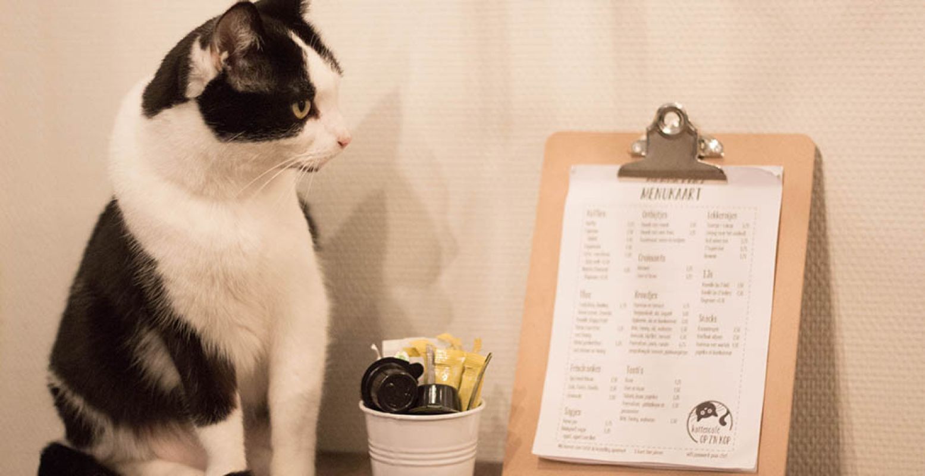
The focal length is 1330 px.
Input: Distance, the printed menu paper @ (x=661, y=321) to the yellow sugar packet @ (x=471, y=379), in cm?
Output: Roughly 14.1cm
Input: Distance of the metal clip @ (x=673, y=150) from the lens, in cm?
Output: Roughly 94.7cm
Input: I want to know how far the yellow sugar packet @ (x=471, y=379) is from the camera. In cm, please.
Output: Roughly 89.0cm
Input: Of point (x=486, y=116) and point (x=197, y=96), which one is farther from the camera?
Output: Point (x=486, y=116)
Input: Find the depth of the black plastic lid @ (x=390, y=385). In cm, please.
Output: Roughly 86.7cm
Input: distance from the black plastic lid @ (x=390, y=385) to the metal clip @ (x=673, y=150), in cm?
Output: Roughly 26.6cm
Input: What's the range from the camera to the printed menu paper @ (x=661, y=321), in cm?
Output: Roughly 92.4cm
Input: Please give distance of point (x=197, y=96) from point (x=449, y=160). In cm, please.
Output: Roughly 24.1cm
